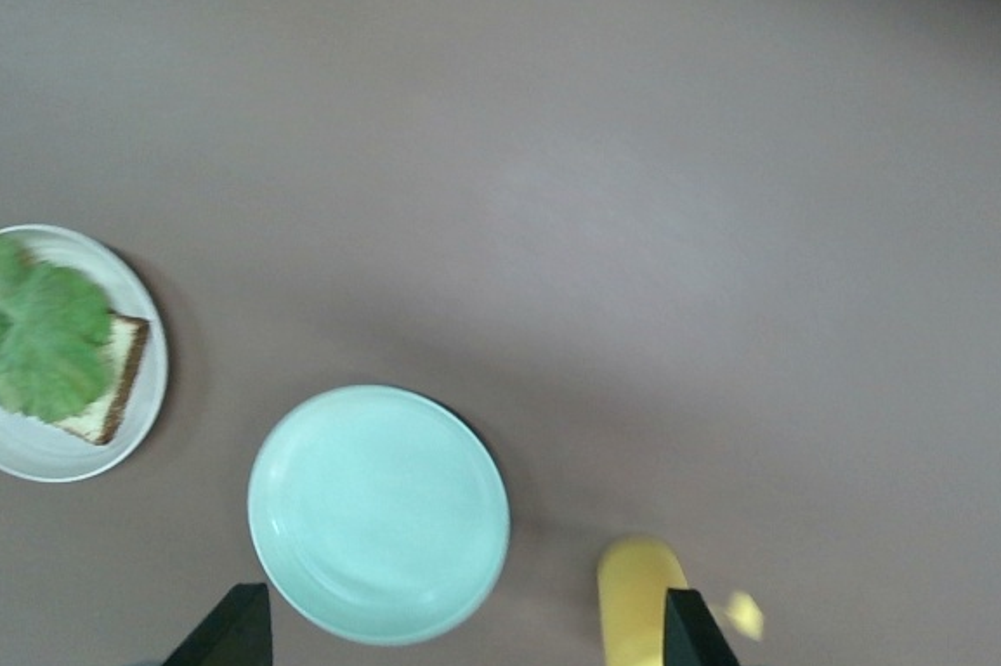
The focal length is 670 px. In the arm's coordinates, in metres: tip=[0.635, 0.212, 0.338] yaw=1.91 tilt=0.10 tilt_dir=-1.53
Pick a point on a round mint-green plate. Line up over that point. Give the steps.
Round mint-green plate: at (377, 496)
Spot straight below the gripper: (544, 400)
Offset right in the picture ≈ -0.129 m
Offset up in the picture ≈ -0.073 m
Picture right, in the arm's axes = (cos(yaw), sin(yaw)) = (cos(1.91), sin(1.91)) = (-0.333, 0.943)
Picture up, in the arm's axes = (-sin(yaw), cos(yaw)) = (-0.943, -0.333)
Move = offset right × picture right + offset up × picture up = -0.129 × (-0.333, 0.943) + (-0.073) × (-0.943, -0.333) = (0.112, -0.097) m
Goal = tip + move = (0.635, 0.212) + (0.112, -0.097) = (0.747, 0.115) m
Length of the move = √(0.112² + (-0.097)²) = 0.148 m
Lined up already (within 0.02 m)? 0.148 ≥ 0.02, so no
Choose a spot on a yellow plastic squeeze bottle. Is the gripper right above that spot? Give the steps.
Yellow plastic squeeze bottle: at (639, 566)
Spot straight below the gripper: (544, 400)
Offset right in the picture ≈ 0.068 m
Offset up in the picture ≈ -0.112 m
Picture right, in the arm's axes = (cos(yaw), sin(yaw)) = (cos(1.91), sin(1.91)) = (-0.333, 0.943)
Picture up, in the arm's axes = (-sin(yaw), cos(yaw)) = (-0.943, -0.333)
Move = offset right × picture right + offset up × picture up = 0.068 × (-0.333, 0.943) + (-0.112) × (-0.943, -0.333) = (0.083, 0.101) m
Goal = tip + move = (0.635, 0.212) + (0.083, 0.101) = (0.718, 0.313) m
Length of the move = √(0.083² + 0.101²) = 0.131 m
Lined up (within 0.02 m)? 0.131 ≥ 0.02, so no
